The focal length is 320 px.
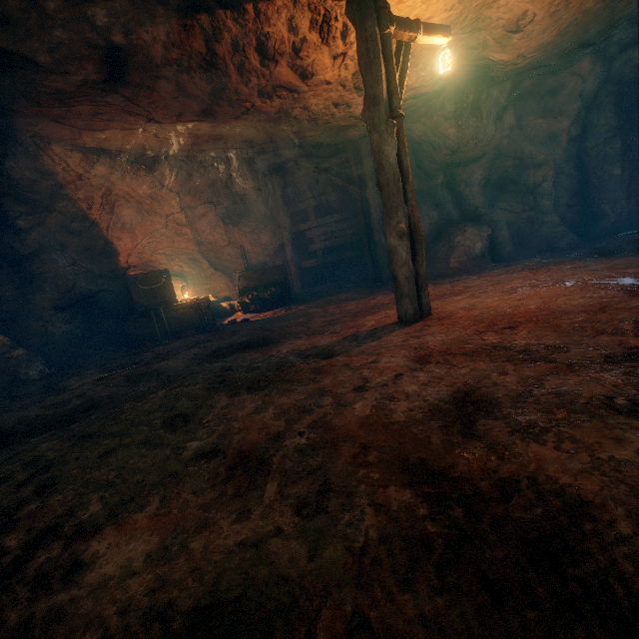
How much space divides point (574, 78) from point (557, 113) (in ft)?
2.94

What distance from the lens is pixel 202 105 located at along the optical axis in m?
6.07

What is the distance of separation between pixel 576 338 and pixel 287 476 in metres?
2.96

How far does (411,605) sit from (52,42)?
6663 millimetres

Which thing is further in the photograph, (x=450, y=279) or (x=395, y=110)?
(x=450, y=279)

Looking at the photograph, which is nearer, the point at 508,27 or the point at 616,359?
the point at 616,359

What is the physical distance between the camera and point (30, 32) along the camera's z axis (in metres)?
3.92

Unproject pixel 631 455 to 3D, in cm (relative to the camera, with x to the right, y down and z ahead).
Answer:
(146, 64, 150)

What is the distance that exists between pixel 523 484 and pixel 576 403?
2.56 ft

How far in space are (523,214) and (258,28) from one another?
31.2 feet

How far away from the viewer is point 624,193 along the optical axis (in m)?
10.2

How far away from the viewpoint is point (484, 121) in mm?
8672

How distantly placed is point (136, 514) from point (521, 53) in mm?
9745

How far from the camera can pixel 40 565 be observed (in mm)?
1574

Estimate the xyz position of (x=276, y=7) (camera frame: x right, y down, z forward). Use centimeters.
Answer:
(-64, -459, 470)

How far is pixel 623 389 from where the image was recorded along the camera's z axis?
200 cm

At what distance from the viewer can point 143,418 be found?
2836 mm

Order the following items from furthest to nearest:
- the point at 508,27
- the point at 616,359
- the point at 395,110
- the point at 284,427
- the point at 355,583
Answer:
the point at 508,27, the point at 395,110, the point at 616,359, the point at 284,427, the point at 355,583

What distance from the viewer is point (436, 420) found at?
2.15 meters

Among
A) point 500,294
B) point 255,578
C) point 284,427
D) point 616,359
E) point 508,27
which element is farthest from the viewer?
point 508,27

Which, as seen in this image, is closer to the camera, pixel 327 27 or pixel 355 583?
pixel 355 583

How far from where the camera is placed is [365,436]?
80.1 inches

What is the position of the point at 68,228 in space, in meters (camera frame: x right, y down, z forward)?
(-7.19, -2.62, 9.15)
